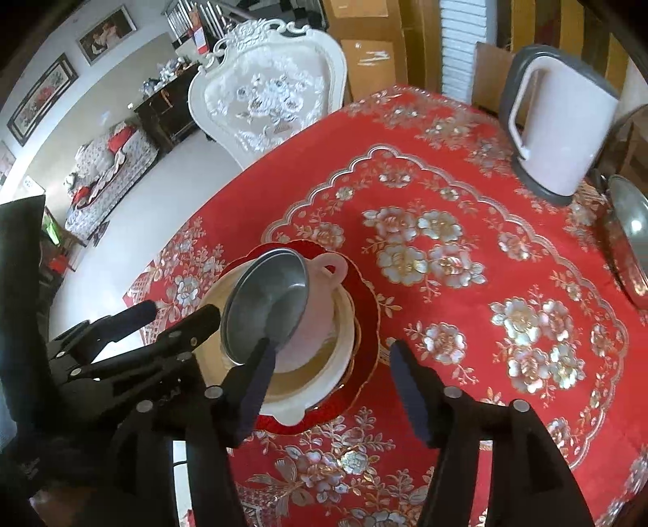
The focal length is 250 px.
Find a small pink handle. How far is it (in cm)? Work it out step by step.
Location: (329, 258)
Endpoints: (323, 253), (342, 280)
Size in pixels = sqrt((342 - 323)^2 + (280 - 253)^2) = 33 px
Real size: about 2.6 cm
Depth = focal length * real size / size in pixels = 250 * 2.6 / 33 = 19.7 cm
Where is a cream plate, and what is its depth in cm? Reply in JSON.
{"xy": [298, 390], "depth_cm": 16.6}
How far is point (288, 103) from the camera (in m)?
0.64
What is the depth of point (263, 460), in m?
0.22
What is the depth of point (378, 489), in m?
0.19
